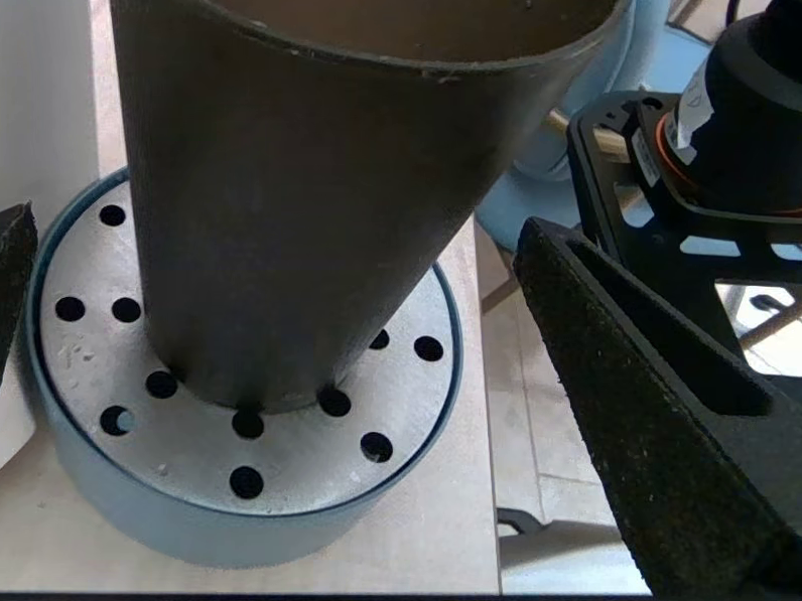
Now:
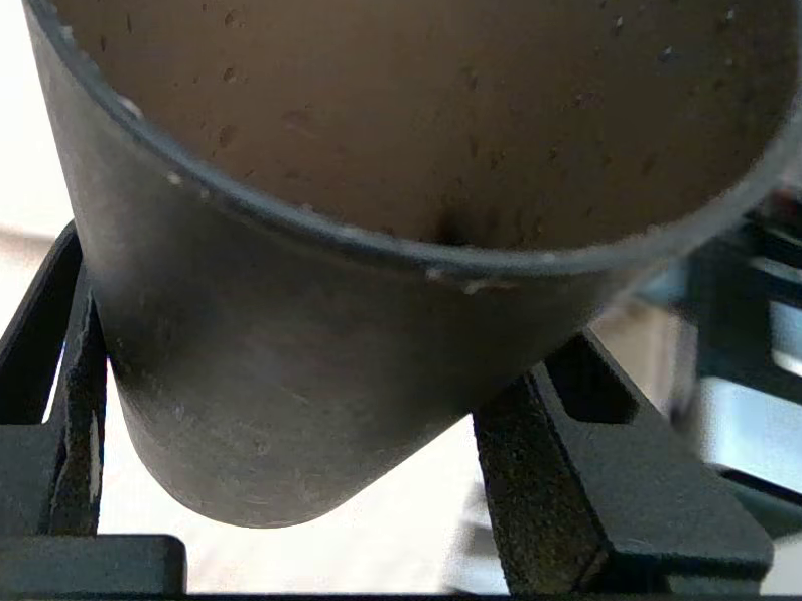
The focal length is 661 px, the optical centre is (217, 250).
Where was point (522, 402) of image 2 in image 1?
on the gripper
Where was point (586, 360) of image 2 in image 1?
on the gripper
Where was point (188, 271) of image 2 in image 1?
on the gripper
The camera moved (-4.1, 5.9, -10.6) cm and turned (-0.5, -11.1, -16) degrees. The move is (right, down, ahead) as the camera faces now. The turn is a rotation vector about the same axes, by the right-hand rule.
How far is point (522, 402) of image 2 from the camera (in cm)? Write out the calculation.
Same point in image 1: it moves with the camera, so can't triangulate
Estimated depth ≈ 8.5 cm
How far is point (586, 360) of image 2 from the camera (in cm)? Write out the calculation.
Same point in image 1: it moves with the camera, so can't triangulate
Estimated depth ≈ 9.1 cm
